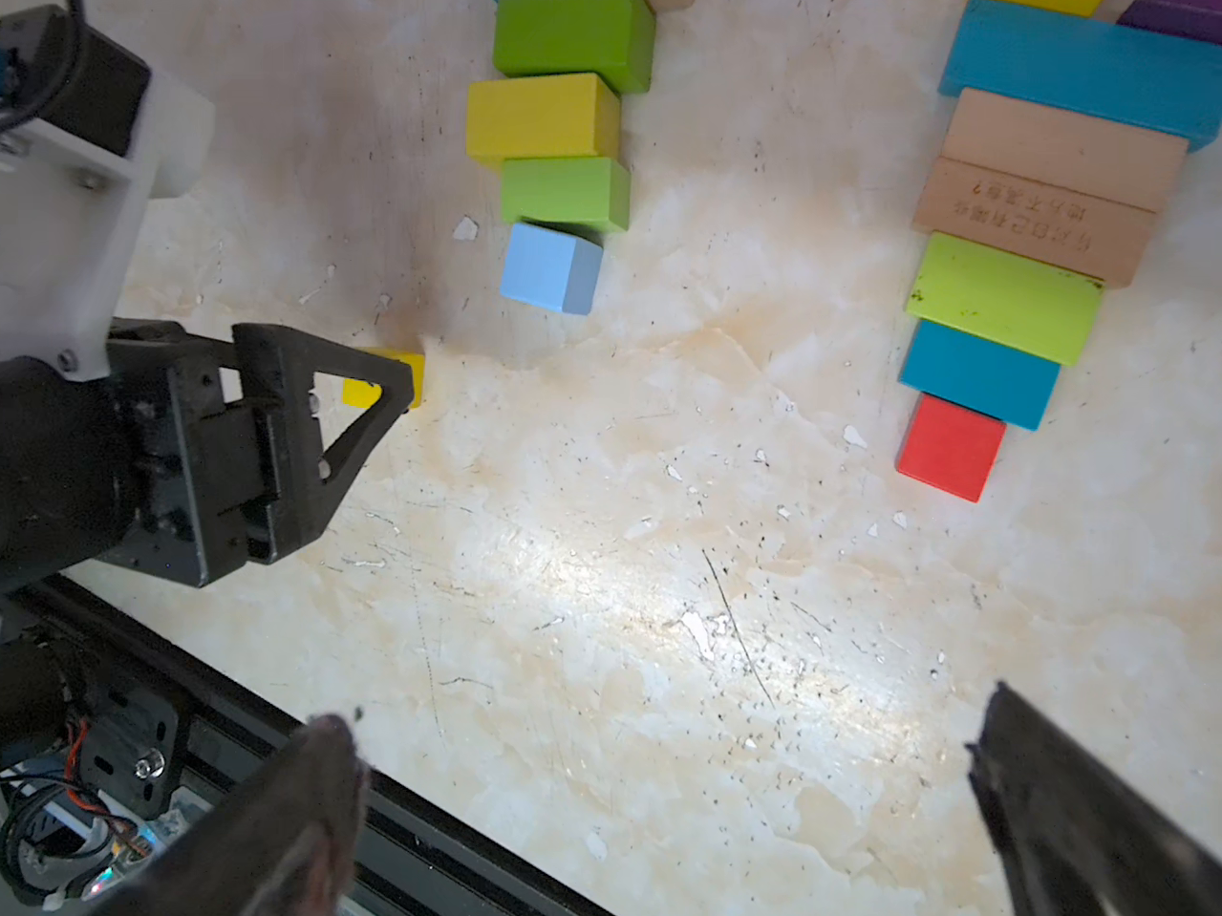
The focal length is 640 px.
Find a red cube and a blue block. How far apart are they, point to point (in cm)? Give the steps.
Red cube: pixel (954, 437), depth ≈ 23.9 cm
Blue block: pixel (1133, 75), depth ≈ 22.0 cm
Offset across the image ≈ 12.9 cm
Depth offset = 23.9 − 22.0 = 1.9 cm
Distance = √(offset across the image² + depth offset²) = √(12.9² + 1.9²) = 13.0 cm
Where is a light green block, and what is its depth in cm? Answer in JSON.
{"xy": [993, 294], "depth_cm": 23.4}
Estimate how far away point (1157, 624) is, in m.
0.236
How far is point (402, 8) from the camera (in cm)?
31.7
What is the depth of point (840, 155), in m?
0.263
